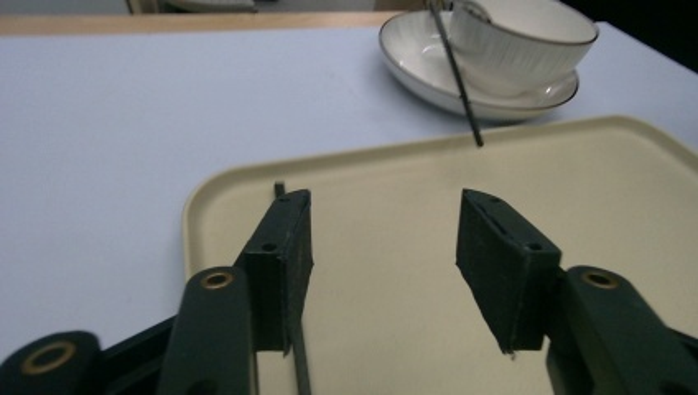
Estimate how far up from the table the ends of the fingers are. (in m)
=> About 0.079 meters
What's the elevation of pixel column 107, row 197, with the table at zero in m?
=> About 0.000 meters
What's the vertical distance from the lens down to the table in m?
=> About 0.166 meters
